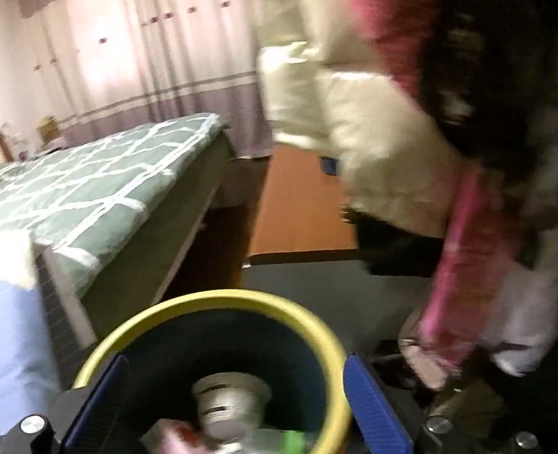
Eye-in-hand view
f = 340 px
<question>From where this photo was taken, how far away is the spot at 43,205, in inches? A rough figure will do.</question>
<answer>45 inches</answer>
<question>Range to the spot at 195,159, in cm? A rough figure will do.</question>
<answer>157 centimetres</answer>
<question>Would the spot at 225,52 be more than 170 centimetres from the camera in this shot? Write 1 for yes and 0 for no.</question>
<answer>1</answer>
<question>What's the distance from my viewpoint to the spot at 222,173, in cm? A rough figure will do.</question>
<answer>206 centimetres</answer>
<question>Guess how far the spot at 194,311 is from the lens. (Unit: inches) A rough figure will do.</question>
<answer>13 inches</answer>
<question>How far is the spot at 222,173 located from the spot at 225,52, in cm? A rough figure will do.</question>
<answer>131 centimetres</answer>
